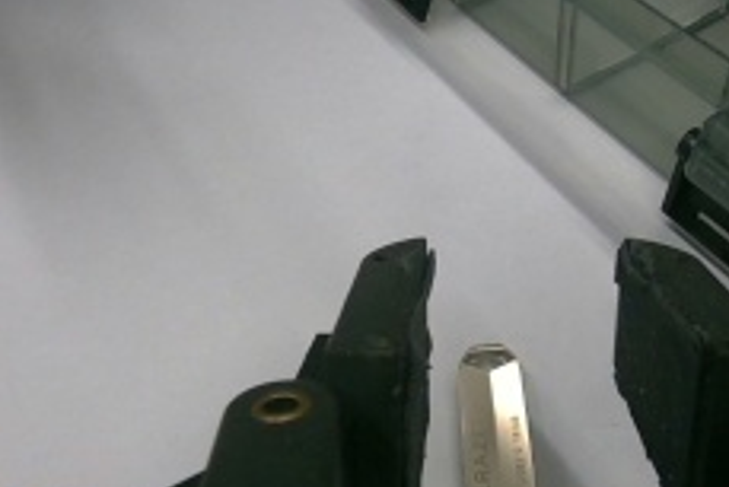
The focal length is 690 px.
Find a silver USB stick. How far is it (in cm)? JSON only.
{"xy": [501, 456], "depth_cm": 12.3}
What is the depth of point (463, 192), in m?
0.164
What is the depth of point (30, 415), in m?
0.134
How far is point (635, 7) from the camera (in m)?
0.139
